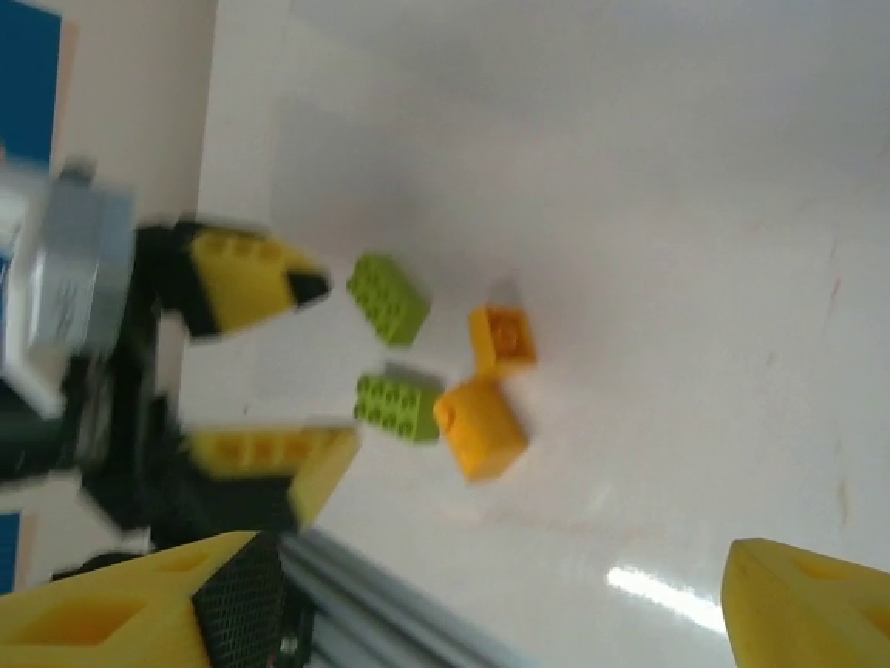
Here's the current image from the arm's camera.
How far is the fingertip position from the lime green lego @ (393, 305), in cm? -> The gap is 28.8 centimetres.
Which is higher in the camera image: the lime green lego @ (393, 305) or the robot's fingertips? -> The lime green lego @ (393, 305) is higher in the camera image.
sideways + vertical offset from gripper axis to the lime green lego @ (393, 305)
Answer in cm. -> It's 6.4 centimetres left and 7.2 centimetres down in the gripper's frame.
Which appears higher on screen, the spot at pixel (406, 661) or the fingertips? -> In the image, the fingertips appear higher than the spot at pixel (406, 661).
